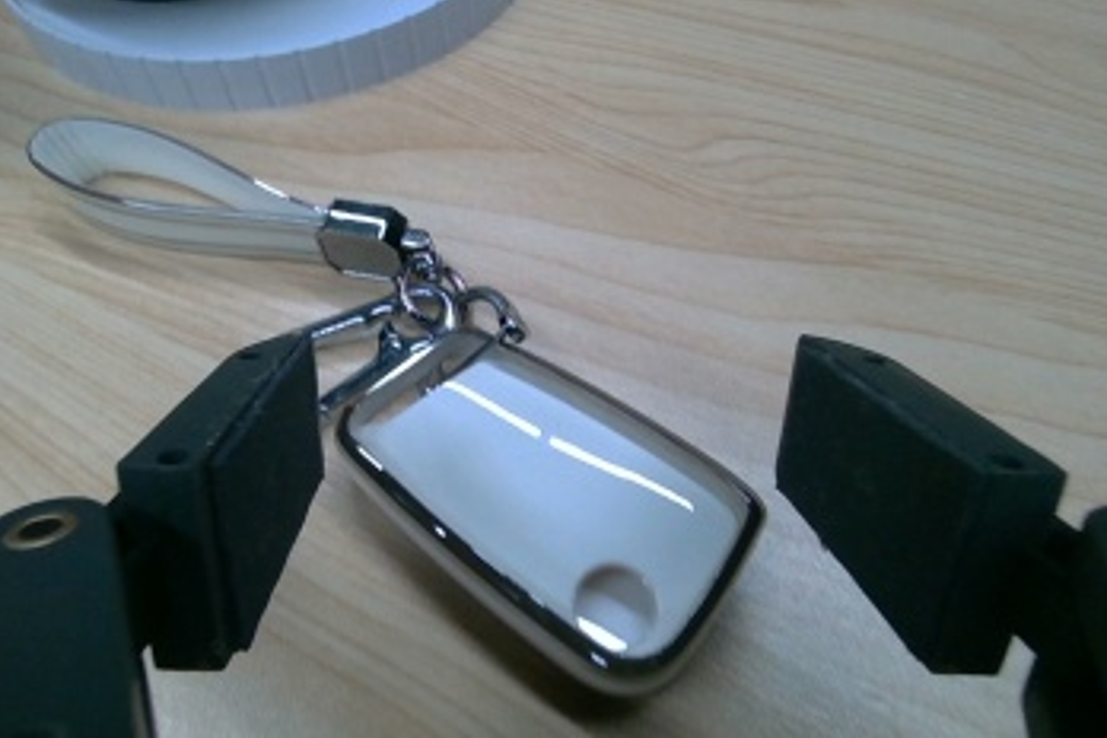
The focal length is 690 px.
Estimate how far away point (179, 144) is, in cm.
16.5
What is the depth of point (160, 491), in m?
0.064
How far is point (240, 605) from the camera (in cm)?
6.9
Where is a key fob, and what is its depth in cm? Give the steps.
Pixel: (583, 520)
Edges: (373, 388), (714, 615)
Apparent size = sqrt((714 - 373)^2 + (615 - 388)^2) = 410 px
True size ≈ 6.8 cm
Distance from the camera = focal length * true size / apparent size = 690 * 6.8 / 410 = 11.4 cm
